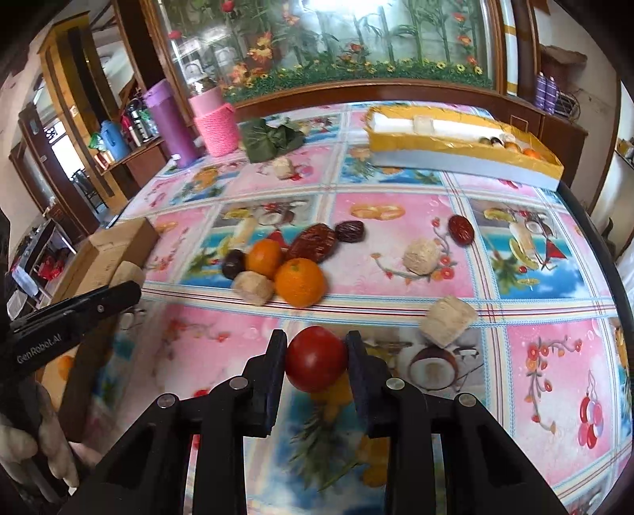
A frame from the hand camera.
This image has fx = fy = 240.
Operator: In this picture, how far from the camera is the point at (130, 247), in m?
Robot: 0.238 m
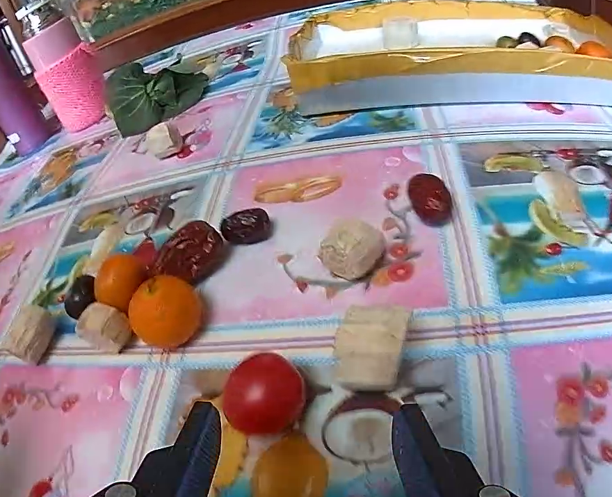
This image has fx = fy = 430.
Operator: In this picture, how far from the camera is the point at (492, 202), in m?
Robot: 0.217 m
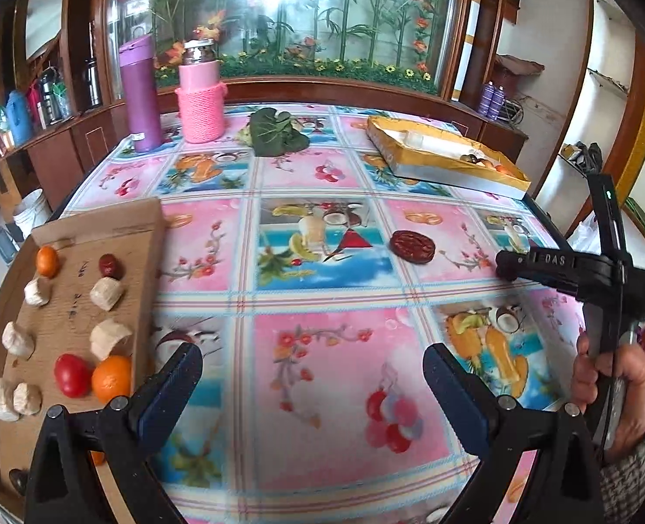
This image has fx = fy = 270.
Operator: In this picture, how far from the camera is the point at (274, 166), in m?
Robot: 0.351 m
